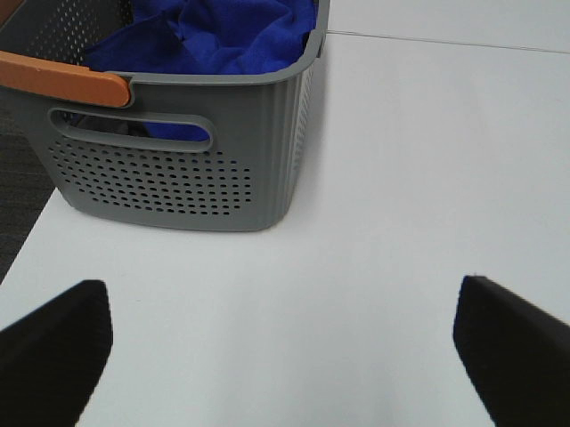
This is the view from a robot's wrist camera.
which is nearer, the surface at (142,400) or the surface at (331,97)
The surface at (142,400).
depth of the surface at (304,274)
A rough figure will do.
41 cm.
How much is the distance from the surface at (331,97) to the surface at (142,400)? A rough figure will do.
42 cm.
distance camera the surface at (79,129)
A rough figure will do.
34 cm.
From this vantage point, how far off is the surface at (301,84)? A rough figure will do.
32 cm.
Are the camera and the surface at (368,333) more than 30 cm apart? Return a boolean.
True
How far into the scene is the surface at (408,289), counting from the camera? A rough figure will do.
41 cm.
